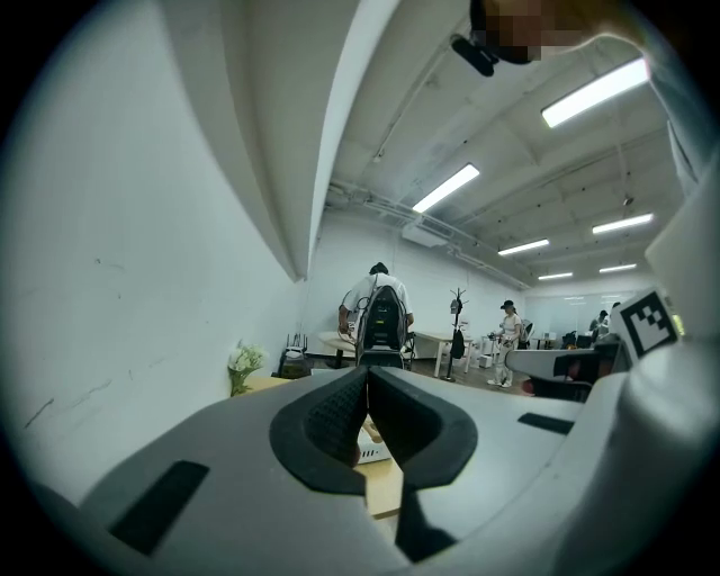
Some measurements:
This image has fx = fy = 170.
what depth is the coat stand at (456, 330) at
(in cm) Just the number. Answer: 277
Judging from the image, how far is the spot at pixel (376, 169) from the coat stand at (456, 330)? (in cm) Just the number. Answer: 300
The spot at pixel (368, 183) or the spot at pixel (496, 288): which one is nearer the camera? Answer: spot at pixel (368, 183)
